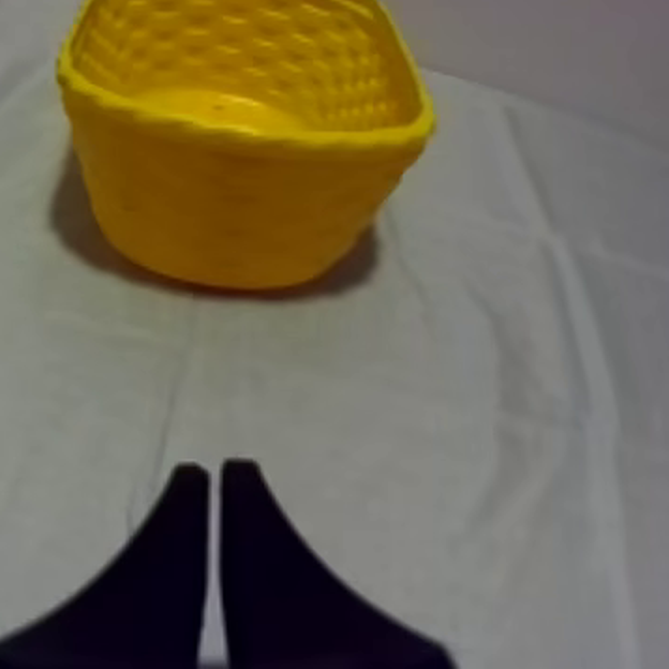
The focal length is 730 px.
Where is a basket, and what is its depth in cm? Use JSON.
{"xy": [252, 107], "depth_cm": 49.2}
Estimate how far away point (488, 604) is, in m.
0.274
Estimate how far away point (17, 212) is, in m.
0.382
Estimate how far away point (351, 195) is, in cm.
32.2
